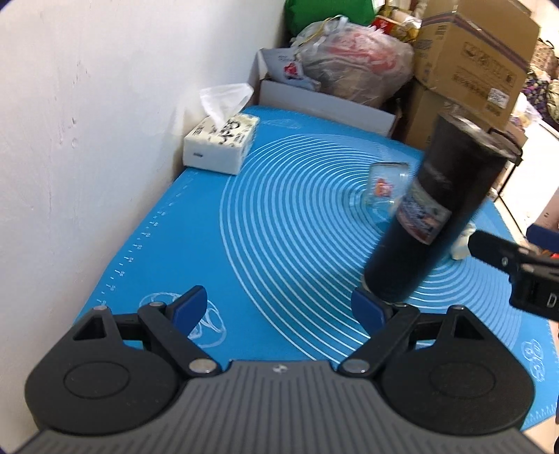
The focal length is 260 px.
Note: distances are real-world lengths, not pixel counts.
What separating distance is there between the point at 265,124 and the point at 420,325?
0.522 meters

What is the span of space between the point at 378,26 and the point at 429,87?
515mm

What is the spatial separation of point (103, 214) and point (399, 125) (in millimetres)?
800

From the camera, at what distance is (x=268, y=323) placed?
8.69 inches

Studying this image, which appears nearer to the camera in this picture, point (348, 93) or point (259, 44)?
point (259, 44)

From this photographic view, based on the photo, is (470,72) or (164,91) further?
(470,72)

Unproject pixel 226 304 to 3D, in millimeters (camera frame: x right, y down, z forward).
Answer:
(-50, 70, 227)

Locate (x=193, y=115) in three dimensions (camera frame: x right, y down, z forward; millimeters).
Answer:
(-137, -176, 366)

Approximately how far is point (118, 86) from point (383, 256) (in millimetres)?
301

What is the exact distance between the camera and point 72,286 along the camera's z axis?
0.196 m

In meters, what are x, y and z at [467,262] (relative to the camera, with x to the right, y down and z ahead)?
(0.286, 0.053, 0.322)

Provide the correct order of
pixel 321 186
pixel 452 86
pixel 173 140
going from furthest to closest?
pixel 452 86
pixel 321 186
pixel 173 140

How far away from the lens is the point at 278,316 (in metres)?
0.227

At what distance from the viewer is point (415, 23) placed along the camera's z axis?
690 mm

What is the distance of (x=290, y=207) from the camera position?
340mm

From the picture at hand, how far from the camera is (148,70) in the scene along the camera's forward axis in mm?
223

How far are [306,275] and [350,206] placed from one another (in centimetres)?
14.6

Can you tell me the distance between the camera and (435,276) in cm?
29.2

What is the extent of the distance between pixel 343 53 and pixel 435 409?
737 mm

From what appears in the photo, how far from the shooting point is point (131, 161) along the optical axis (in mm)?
257

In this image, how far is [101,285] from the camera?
210 millimetres

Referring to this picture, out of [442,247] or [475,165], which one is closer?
[475,165]

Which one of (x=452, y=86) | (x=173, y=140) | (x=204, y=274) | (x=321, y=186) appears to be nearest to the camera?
(x=204, y=274)
